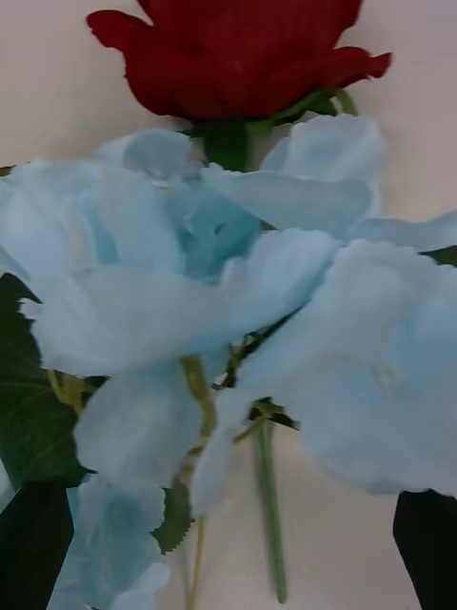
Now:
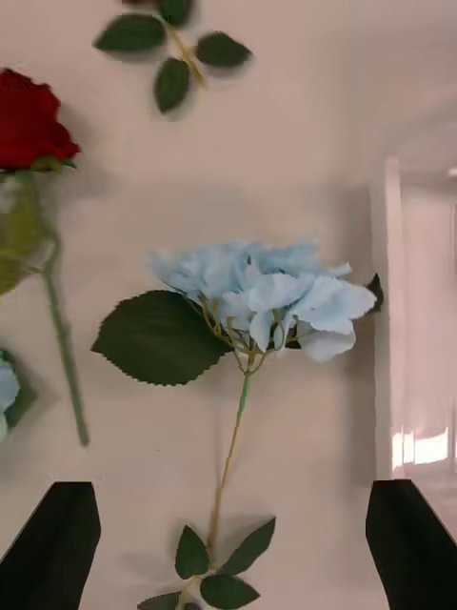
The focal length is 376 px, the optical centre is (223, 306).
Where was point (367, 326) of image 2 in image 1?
out of view
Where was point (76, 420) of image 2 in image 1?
[268, 563]
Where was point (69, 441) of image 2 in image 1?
[253, 591]
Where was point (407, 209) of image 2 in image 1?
out of view
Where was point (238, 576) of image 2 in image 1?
out of view
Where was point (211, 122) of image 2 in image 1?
out of view
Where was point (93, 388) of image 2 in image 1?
[305, 517]
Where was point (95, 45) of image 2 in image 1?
out of view
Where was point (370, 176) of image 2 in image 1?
out of view
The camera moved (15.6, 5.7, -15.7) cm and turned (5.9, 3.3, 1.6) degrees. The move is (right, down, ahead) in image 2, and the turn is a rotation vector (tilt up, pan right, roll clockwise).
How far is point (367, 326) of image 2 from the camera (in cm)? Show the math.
Same point in image 1: out of view, so can't triangulate
Depth ~ 33.6 cm
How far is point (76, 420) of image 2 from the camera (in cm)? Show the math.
Same point in image 1: (268, 563)
Lens distortion: small
Corrected for the turn = (268, 563) rotated by (-5.9, -3.3, -1.6) degrees = (257, 621)
Parallax in y = 621 - 420 = 201 px
Pixels from centre = 621 - 306 = 315 px
Depth = (focal length * move down - pixels from centre * move ahead) / parallax = (376 * 5.7 - 315 * (-15.7)) / 201 = (2143.2 - (-4945.5)) / 201 = 7088.7 / 201 = 35.3 cm
